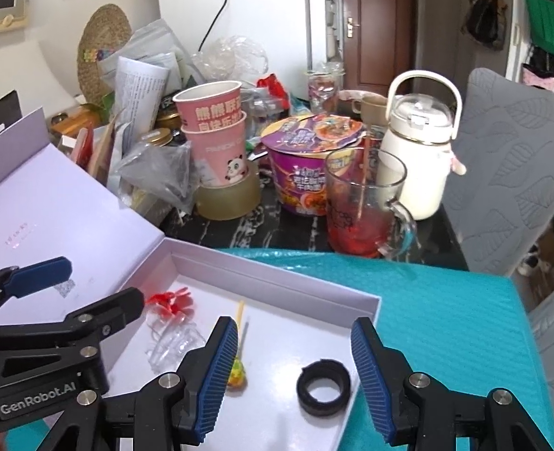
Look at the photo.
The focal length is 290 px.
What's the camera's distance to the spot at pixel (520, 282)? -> 108.7 centimetres.
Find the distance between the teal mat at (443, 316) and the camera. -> 24.1 centimetres.
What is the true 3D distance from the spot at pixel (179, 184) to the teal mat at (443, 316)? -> 32.4 centimetres.
